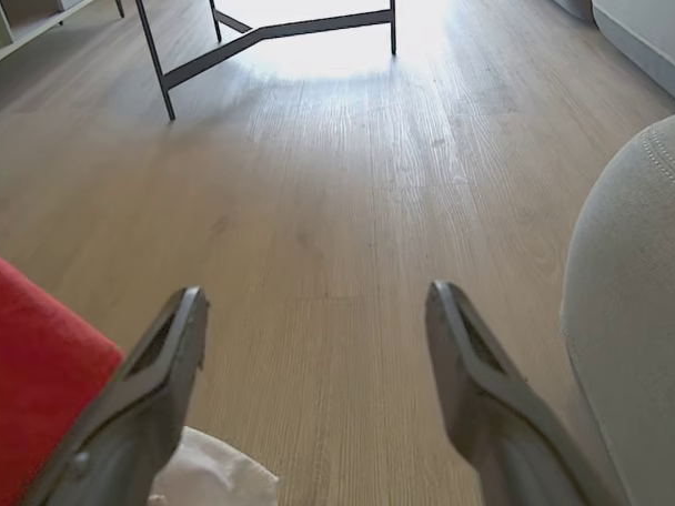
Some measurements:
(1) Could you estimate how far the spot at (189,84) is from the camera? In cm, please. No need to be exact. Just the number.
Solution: 159
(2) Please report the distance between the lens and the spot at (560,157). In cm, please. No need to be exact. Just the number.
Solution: 104
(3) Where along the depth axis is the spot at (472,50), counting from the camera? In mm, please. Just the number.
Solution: 1522
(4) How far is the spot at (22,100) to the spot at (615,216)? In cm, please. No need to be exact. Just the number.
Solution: 180
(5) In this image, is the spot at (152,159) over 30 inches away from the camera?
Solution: Yes
